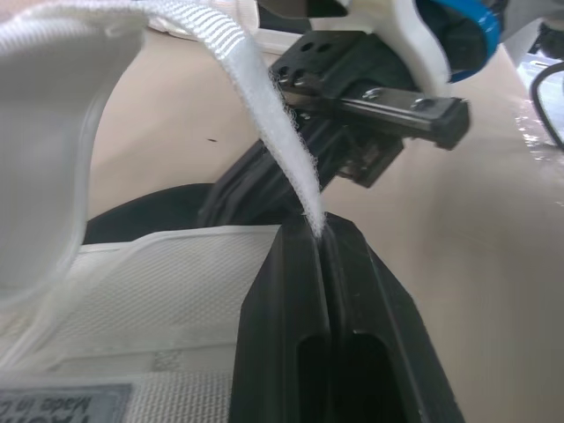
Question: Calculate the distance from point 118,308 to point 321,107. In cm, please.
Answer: 9.2 cm

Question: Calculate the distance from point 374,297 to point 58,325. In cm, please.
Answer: 9.3 cm

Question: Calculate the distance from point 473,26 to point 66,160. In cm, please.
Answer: 14.8 cm

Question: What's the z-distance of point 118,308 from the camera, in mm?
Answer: 104 mm

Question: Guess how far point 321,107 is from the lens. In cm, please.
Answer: 11.9 cm

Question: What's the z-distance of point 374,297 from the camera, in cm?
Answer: 6.2 cm

